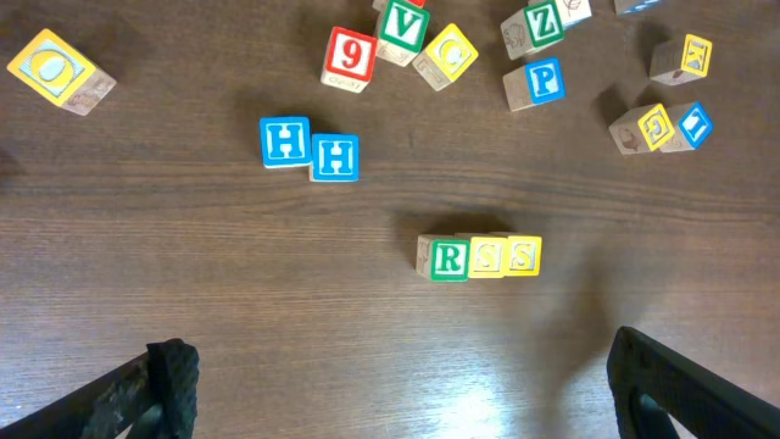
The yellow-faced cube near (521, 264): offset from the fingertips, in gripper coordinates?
right: 10.1 centimeters, then down: 9.2 centimeters, then forward: 18.9 centimeters
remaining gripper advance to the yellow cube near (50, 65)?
15.9 centimeters
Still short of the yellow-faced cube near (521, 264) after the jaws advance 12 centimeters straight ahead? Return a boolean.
true
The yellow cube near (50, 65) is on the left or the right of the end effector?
left
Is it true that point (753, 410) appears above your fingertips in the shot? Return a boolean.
false
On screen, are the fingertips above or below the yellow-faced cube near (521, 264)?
below
